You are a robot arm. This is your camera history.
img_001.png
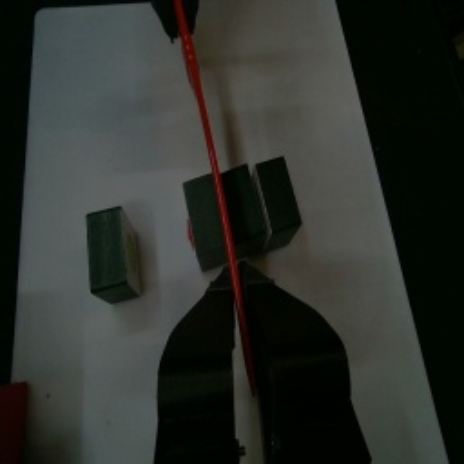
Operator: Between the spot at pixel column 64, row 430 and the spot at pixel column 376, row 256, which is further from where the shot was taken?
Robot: The spot at pixel column 376, row 256
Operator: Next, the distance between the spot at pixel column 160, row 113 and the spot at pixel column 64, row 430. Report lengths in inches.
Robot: Approximately 6.7 inches
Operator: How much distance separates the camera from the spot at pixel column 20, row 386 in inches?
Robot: Approximately 6.3 inches
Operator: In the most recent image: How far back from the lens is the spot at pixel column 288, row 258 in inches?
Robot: Approximately 7.5 inches
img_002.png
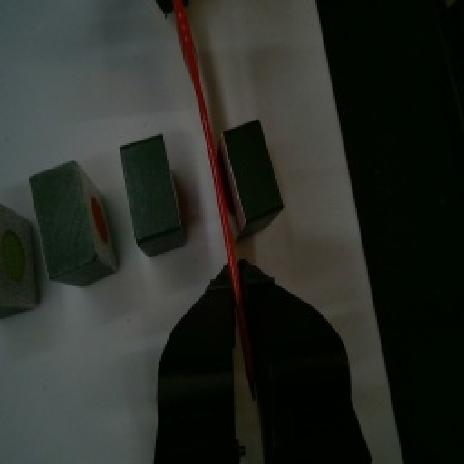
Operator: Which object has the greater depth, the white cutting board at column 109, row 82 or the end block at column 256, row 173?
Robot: The white cutting board
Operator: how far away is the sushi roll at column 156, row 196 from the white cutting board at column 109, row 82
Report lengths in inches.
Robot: Approximately 3.4 inches
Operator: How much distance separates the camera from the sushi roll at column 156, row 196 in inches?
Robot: Approximately 4.7 inches
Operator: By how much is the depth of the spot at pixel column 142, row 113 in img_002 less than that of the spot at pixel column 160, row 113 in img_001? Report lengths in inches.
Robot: 1.9 inches
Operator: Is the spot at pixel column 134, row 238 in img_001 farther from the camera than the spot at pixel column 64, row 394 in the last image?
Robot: Yes
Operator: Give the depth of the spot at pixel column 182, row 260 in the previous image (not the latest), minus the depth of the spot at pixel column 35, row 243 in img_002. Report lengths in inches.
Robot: 1.6 inches
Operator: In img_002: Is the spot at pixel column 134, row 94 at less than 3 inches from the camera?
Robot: No
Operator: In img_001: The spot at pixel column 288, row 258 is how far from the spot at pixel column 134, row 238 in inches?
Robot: Approximately 4.1 inches
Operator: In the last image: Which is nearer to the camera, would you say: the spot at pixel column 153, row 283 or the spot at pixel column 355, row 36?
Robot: The spot at pixel column 153, row 283
